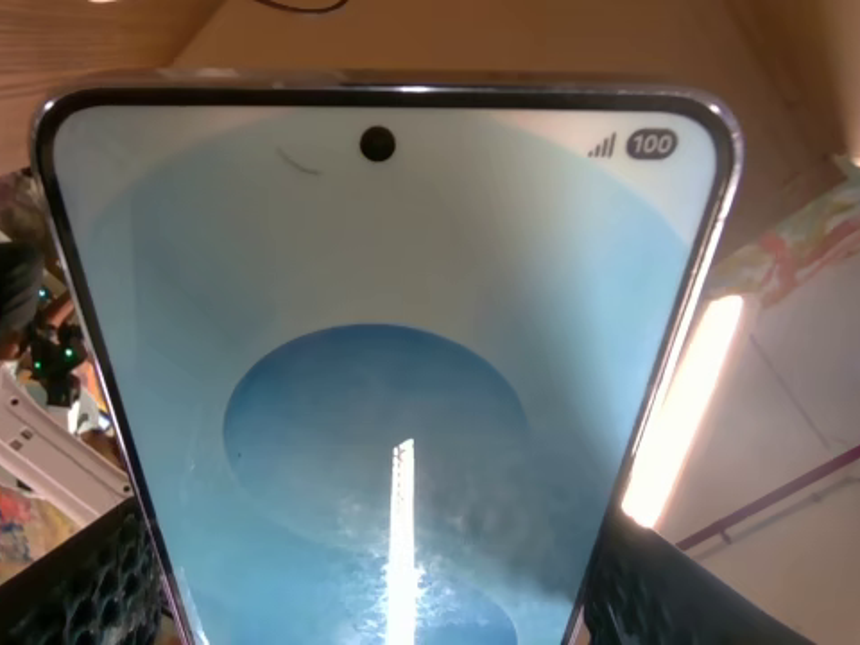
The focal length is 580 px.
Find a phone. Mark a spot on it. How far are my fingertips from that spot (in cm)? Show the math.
Where the fingertips would meet: pixel (369, 530), depth ~ 9.5 cm
Phone: pixel (387, 262), depth ~ 6.7 cm
Ahead = object depth - fingertip depth = 6.7 - 9.5 = -2.8 cm
Right of the fingertips ~ 0.2 cm
Down from the fingertips ~ -4.1 cm
Straight-line distance = sqrt(ahead**2 + right**2 + down**2) = sqrt((-2.8)**2 + 0.2**2 + (-4.1)**2) = 5.0 cm
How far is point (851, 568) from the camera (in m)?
1.760
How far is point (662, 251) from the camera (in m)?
0.066
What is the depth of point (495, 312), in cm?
7.0
